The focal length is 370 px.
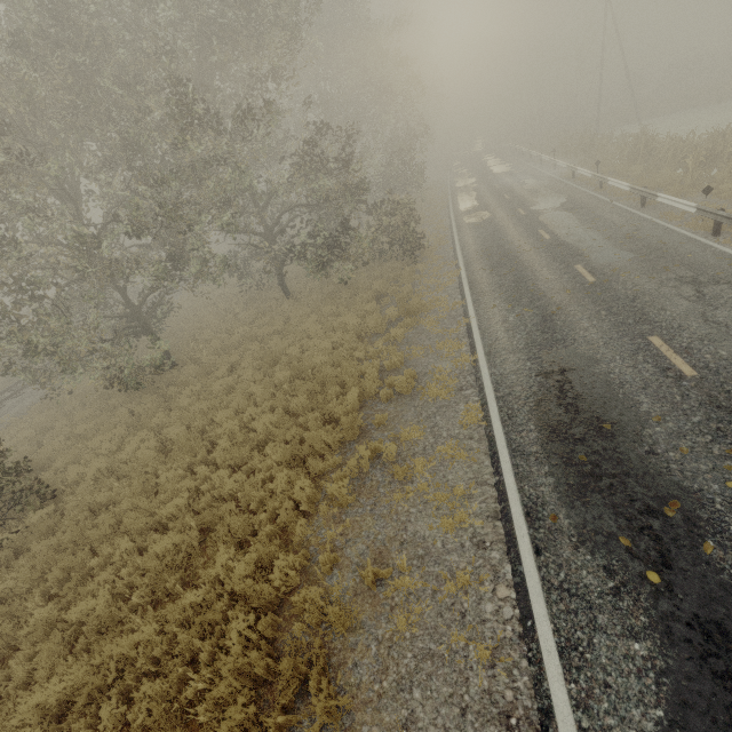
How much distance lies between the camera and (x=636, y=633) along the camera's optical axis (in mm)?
4121

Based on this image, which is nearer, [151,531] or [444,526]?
[444,526]

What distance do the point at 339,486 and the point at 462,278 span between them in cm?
1047

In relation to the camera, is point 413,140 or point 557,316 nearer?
point 557,316

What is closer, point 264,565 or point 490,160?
point 264,565

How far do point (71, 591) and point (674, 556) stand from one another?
34.3ft

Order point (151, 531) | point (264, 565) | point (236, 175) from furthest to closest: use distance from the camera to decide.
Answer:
point (236, 175) → point (151, 531) → point (264, 565)

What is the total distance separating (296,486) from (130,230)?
963 centimetres

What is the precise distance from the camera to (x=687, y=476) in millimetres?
5359

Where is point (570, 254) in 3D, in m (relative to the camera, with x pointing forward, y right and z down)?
(13.30, 7.42, -4.05)

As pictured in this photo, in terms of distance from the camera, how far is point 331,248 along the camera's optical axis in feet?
52.0

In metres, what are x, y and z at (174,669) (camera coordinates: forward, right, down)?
(5.45, -2.85, 4.52)

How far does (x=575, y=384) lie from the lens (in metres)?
7.66

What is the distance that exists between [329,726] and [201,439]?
843 centimetres

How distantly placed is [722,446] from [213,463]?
1056 centimetres

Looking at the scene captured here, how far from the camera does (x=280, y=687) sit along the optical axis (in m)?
4.54

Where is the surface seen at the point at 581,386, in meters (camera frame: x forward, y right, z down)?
(7.58, 4.47, 0.41)

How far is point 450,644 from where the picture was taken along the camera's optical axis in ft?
15.5

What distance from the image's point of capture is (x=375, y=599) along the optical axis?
548 cm

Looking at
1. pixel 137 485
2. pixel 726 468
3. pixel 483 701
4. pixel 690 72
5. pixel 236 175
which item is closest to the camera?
pixel 483 701

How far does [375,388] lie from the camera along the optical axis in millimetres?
9992

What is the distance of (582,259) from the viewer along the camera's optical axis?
1266 centimetres
